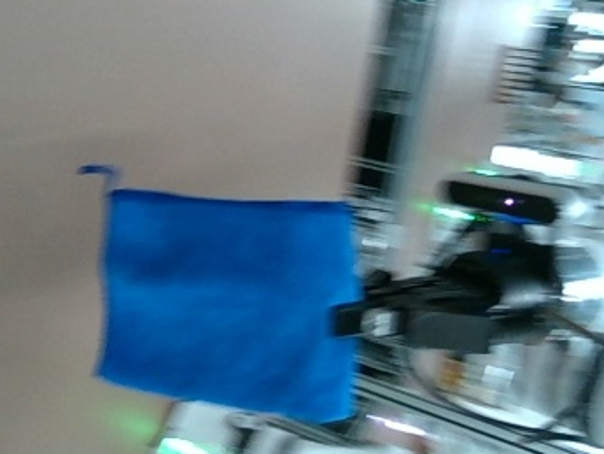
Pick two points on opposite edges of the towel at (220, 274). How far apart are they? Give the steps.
True span: about 14.1 cm
Edges: (202, 400), (231, 201)
Span in pixels = sqrt((231 - 202)^2 + (400 - 201)^2) = 201 px
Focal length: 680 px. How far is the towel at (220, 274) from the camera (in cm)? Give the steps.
Depth = focal length * true span / span in pixels = 680 * 14.1 / 201 = 47.7 cm
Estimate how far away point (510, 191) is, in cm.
49.0
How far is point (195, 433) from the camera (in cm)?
110.3
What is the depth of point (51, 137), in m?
0.722
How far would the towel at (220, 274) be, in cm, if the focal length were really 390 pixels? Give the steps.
Depth = focal length * true span / span in pixels = 390 * 14.1 / 201 = 27.4 cm
